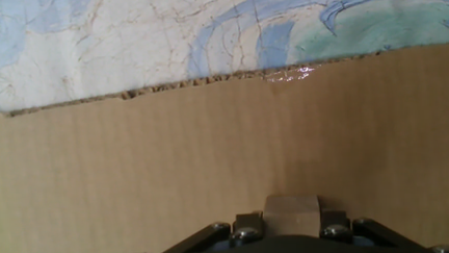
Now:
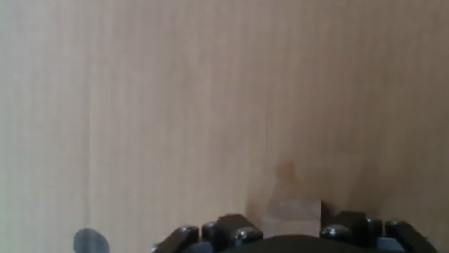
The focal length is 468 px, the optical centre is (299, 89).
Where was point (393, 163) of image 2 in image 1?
out of view
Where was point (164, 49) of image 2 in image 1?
[343, 129]
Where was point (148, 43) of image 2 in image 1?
[327, 126]
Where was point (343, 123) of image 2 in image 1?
out of view
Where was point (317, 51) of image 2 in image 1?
out of view
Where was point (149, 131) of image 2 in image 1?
hidden
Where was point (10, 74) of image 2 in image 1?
[199, 182]
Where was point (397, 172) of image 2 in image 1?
out of view
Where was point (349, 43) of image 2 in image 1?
out of view
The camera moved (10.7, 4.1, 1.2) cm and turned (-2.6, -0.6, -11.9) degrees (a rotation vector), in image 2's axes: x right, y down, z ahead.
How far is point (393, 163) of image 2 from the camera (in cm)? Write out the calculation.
Match in image 1: out of view, so can't triangulate
Depth by eye: about 27.8 cm
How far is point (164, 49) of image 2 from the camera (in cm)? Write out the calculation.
Match in image 1: (343, 129)
Lens distortion: small
With the camera's turn undone = (343, 129) rotated by (2.6, 0.6, 11.9) degrees = (341, 117)
Shift in x = 341 - 164 = 177 px
Pixels from centre = 341 - 299 = 42 px
Depth = (focal length * move right - pixels from centre * move ahead) / shift = (468 * 10.7 - 42 * 1.2) / 177 = (5007.6 - 50.4) / 177 = 4957.2 / 177 = 28.0 cm
